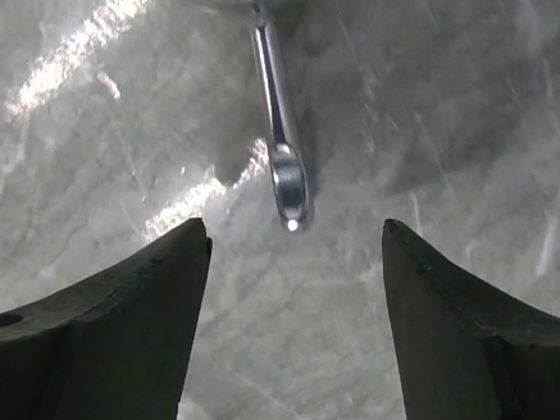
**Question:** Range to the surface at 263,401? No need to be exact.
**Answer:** About 23 cm.

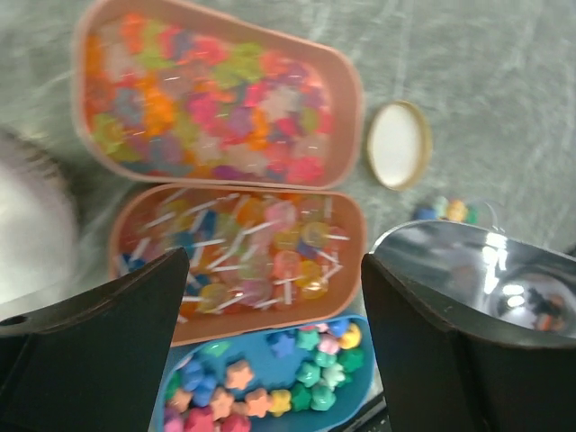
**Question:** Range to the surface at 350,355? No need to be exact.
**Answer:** About 32 cm.

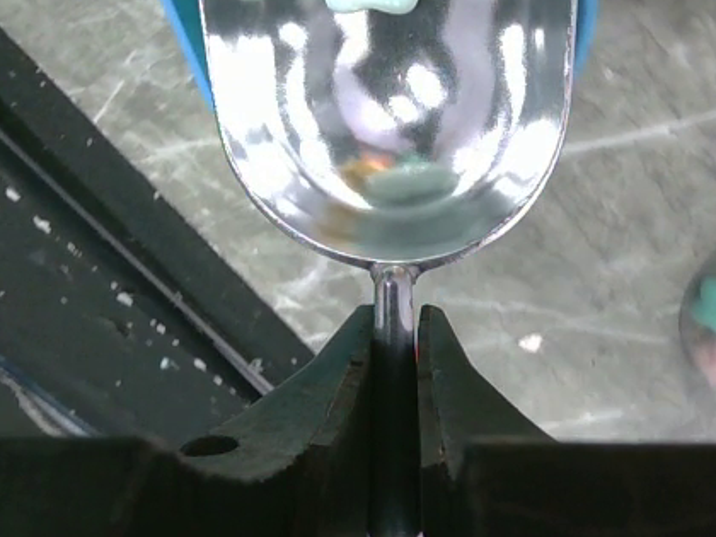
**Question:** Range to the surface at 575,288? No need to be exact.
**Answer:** About 25 cm.

